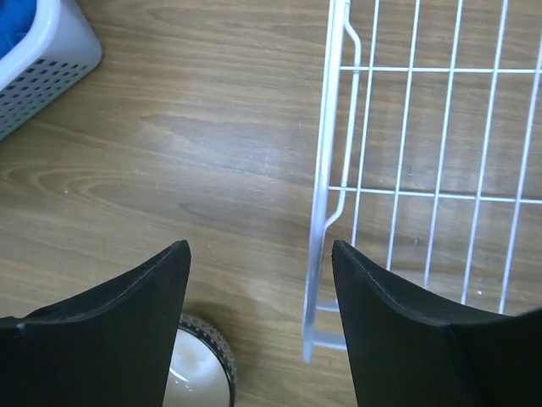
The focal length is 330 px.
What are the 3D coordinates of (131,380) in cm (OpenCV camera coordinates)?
(-3.8, 4.7, 8.9)

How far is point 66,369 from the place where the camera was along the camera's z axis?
0.203ft

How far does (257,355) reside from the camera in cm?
31.1

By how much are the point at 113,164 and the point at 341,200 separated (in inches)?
8.52

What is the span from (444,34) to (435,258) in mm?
181

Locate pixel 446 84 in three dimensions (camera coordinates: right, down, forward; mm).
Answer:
(139, -97, 264)

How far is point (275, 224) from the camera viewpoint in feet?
0.974

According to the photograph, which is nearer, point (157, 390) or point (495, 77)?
point (157, 390)

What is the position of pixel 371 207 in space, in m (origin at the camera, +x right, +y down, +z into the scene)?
(0.083, 0.002, 0.282)

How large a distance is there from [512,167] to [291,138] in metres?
0.179

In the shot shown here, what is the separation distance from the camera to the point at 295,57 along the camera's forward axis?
281 millimetres

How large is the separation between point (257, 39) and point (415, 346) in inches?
11.10

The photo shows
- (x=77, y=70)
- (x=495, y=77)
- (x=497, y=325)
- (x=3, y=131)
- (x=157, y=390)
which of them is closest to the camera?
(x=497, y=325)

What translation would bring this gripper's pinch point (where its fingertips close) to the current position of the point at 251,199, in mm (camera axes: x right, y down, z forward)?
(-13, -25, 149)

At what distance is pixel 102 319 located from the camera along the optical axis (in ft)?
0.243

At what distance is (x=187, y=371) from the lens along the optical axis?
32.3 cm

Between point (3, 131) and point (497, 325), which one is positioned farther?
point (3, 131)

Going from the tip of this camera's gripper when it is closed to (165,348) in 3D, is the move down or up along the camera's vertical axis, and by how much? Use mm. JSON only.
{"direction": "down", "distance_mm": 31}

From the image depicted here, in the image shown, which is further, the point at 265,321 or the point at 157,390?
the point at 265,321

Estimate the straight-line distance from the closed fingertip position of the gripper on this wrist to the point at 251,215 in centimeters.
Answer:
15.2

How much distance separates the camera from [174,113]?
0.302 m

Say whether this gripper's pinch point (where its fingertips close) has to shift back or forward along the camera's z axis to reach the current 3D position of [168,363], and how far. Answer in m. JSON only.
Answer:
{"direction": "back", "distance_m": 0.030}

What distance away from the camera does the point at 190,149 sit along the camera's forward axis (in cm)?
30.3

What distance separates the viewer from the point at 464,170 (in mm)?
268

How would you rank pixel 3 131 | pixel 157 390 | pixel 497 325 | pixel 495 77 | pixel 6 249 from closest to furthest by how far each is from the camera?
pixel 497 325 → pixel 157 390 → pixel 495 77 → pixel 3 131 → pixel 6 249

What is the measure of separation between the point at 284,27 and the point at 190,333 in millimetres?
261

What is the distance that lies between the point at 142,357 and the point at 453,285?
0.864ft
